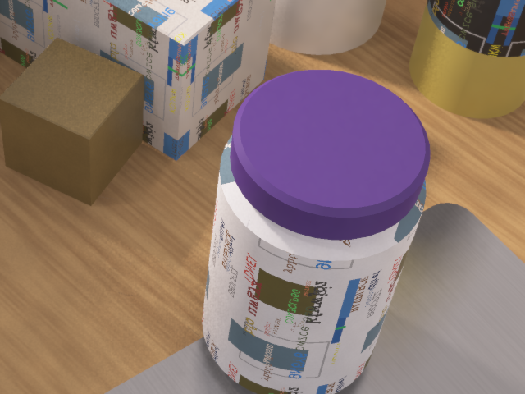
Query: If I'm looking through this camera, how far away is the cube at (72, 120)?
A: 0.428 m B: 0.935 m
Result: A
Query: Report the depth value at the jar at (311, 230).
A: 0.167 m B: 0.325 m
Result: B
Query: How far back from the lens is pixel (262, 190)?
A: 1.229 m B: 0.788 m C: 0.324 m D: 0.506 m
Result: C
Query: What's the z-distance of pixel (210, 158) from the camera?
A: 0.480 m B: 1.002 m
Result: A
Query: I'd like the distance from the camera to pixel (111, 99).
A: 0.931 m B: 0.437 m
Result: B
Query: I need to know: is pixel (222, 5) over 0.9 m from the camera?
A: Yes B: No
Result: B
Query: For this image, determine the depth of pixel (116, 117).
A: 0.706 m B: 0.274 m C: 0.439 m
Result: C
Query: Estimate how far from the lens pixel (454, 257) is.
A: 2.157 m B: 0.459 m C: 0.995 m
Result: B
